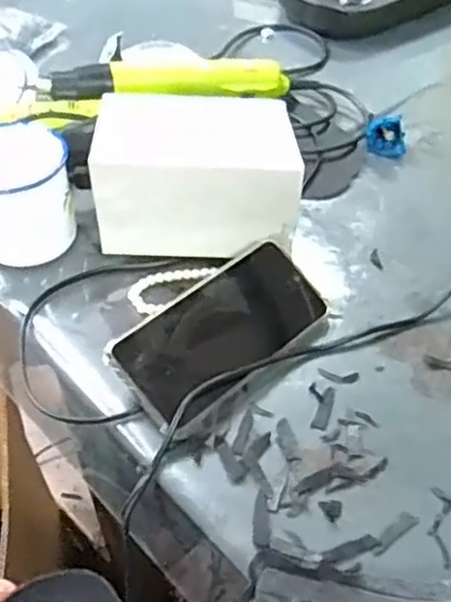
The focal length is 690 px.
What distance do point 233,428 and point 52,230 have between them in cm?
22.6

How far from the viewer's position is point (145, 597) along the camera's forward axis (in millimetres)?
490

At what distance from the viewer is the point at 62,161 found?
21.47 inches

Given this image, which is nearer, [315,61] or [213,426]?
[213,426]

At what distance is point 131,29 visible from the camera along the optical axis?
909 mm

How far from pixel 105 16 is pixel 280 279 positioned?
538 millimetres

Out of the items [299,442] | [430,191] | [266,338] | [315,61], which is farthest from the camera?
[315,61]

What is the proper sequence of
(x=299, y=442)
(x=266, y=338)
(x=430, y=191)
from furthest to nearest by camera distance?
(x=430, y=191)
(x=266, y=338)
(x=299, y=442)

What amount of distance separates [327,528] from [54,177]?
13.04 inches

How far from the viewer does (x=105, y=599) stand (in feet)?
0.63

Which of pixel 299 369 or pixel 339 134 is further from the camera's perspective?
pixel 339 134

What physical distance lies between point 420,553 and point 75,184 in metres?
0.41

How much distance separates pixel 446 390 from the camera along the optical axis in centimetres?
50.0

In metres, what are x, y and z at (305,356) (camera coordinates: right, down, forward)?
(0.060, 0.042, 0.514)

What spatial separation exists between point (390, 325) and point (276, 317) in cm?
9.0

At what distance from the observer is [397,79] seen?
808 mm

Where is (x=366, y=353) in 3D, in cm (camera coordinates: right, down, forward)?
(10.6, 4.0, 51.4)

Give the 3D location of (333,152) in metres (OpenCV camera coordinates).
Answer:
(0.107, -0.144, 0.691)

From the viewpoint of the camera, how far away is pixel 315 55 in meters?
0.82

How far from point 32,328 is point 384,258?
295 millimetres

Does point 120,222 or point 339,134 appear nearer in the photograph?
point 120,222

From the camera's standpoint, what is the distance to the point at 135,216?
560 millimetres

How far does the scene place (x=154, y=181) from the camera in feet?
1.76
